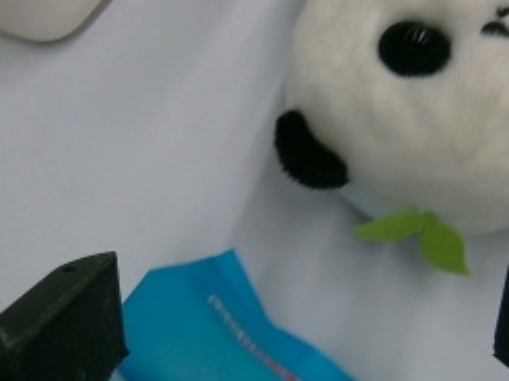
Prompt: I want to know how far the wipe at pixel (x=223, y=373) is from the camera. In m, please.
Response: 0.152 m

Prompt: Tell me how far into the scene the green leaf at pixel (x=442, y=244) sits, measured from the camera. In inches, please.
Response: 7.8 in

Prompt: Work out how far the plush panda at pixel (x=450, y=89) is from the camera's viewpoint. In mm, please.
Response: 164 mm

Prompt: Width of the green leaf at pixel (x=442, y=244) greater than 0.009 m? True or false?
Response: true

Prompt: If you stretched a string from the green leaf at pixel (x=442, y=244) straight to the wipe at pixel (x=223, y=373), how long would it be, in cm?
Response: 11.2 cm

